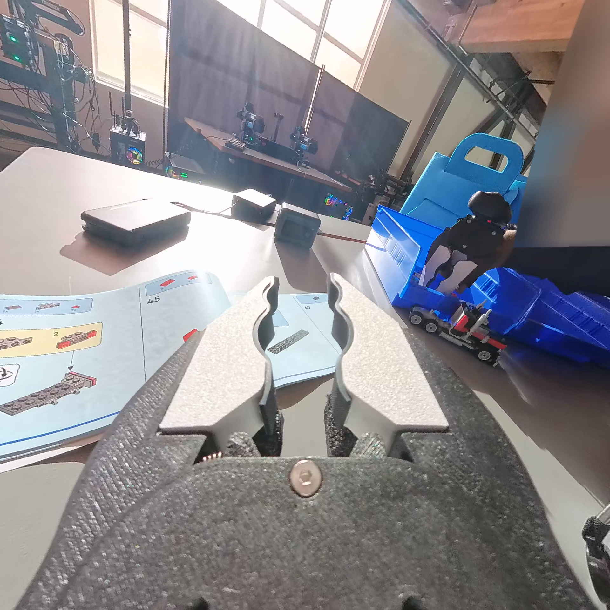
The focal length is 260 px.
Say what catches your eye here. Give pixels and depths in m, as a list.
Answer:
- open instruction booklet (82, 346): 0.177 m
- blue bin (412, 251): 0.383 m
- flat black case (135, 219): 0.307 m
- light blue foam carrier (478, 171): 0.665 m

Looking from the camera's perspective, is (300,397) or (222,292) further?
(222,292)

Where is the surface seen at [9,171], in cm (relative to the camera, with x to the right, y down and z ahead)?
(-38.9, -17.6, 33.7)

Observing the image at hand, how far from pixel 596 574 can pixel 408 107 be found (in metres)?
5.51

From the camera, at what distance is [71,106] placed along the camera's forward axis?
2.01 metres

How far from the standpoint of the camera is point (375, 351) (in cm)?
8.4

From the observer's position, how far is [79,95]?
7.224ft

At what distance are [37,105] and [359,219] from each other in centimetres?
363.9

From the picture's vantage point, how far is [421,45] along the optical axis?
373.8cm

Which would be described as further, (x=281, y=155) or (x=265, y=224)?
(x=281, y=155)

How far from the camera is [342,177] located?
12.732 ft

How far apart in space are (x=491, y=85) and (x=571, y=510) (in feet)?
21.81

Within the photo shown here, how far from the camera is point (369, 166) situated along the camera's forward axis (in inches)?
172.06

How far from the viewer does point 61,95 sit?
1.89 metres

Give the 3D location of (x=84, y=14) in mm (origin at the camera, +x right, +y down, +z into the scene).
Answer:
(-2011, -2648, 2332)

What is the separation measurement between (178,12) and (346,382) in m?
3.79

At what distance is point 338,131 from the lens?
151.35 inches

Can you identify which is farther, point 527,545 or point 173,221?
point 173,221
